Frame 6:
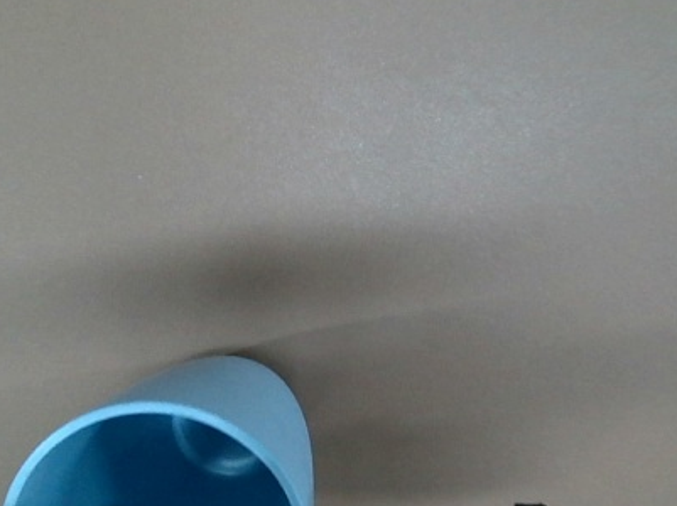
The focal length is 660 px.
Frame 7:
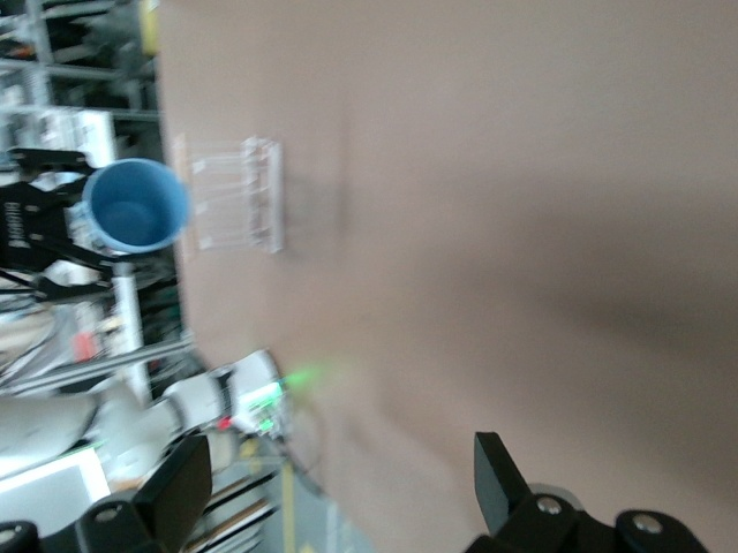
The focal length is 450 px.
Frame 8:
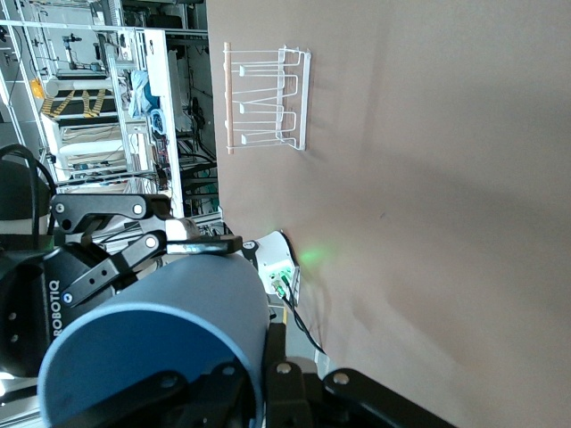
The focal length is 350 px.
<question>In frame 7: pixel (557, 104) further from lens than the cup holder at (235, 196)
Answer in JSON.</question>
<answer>{"value": false}</answer>
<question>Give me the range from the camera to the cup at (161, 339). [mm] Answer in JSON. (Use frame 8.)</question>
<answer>{"value_mm": 180}</answer>
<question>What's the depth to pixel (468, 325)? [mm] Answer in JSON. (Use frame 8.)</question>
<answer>{"value_mm": 550}</answer>
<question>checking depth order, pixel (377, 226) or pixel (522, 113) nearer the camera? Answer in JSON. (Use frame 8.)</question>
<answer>{"value": "pixel (522, 113)"}</answer>
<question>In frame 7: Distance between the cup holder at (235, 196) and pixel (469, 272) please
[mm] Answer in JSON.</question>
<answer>{"value_mm": 745}</answer>
